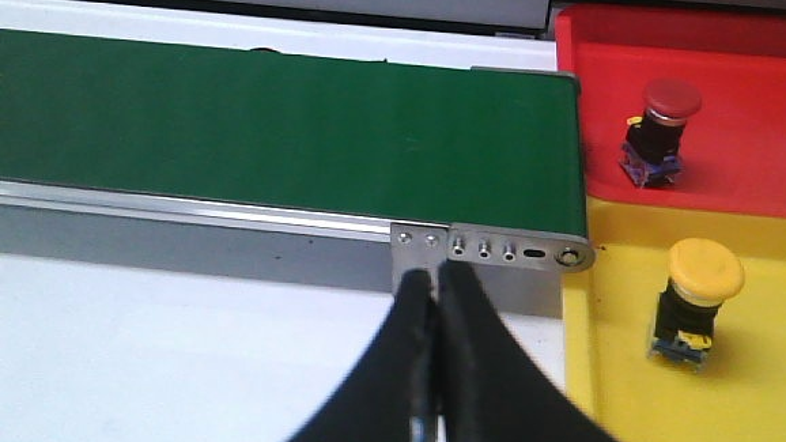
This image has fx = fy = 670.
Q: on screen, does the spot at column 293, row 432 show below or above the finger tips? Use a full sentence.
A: The spot at column 293, row 432 appears below the finger tips in the shot.
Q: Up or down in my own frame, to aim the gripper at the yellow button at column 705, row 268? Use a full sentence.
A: In the gripper's own frame, the vertical direction toward the yellow button at column 705, row 268 is down.
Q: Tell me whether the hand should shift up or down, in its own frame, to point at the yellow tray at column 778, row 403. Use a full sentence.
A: To aim directly at the yellow tray at column 778, row 403, the end effector must shift, in its own frame, down.
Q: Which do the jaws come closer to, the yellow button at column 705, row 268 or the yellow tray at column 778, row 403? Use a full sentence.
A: Of the yellow button at column 705, row 268 and the yellow tray, the one closer to the gripper's fingertips is the yellow button.
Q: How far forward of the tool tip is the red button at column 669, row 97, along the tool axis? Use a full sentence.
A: In the pointing direction, the distance still to close between the jaws and the red button at column 669, row 97 is 330 mm.
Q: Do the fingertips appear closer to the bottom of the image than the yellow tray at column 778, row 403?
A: No.
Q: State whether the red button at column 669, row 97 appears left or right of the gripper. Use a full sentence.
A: To center on the red button at column 669, row 97, the arm must translate right.
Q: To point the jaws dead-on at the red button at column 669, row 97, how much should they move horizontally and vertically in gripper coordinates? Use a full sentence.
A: The sideways and vertical offset from the gripper's axis to the red button at column 669, row 97 is 153 mm to the right and 61 mm down.
